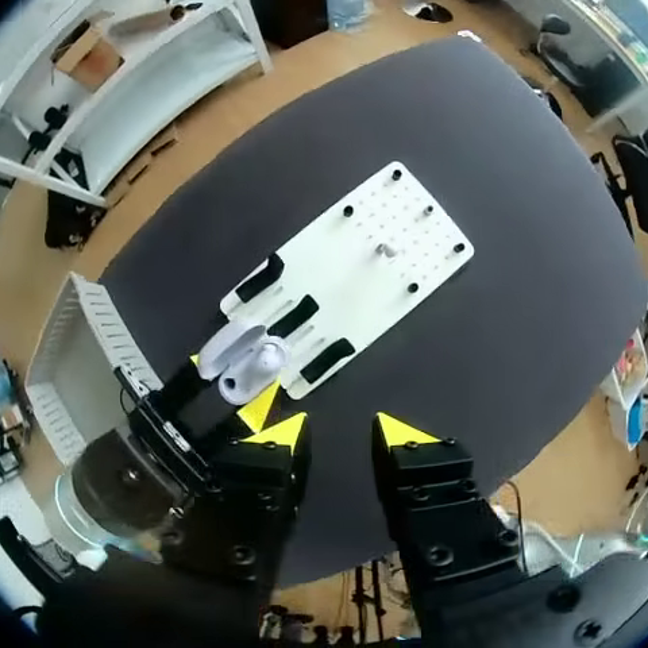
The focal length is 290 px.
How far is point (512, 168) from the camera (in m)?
0.341
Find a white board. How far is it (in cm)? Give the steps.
Location: (359, 284)
Edge pixels: (305, 228), (388, 328)
Span in pixels = sqrt((388 - 305)^2 + (328 - 228)^2) = 130 px
Actual span ≈ 15.7 cm
Depth = focal length * actual span / span in pixels = 290 * 15.7 / 130 = 35.0 cm
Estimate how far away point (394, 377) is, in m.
0.348
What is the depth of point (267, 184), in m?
0.336
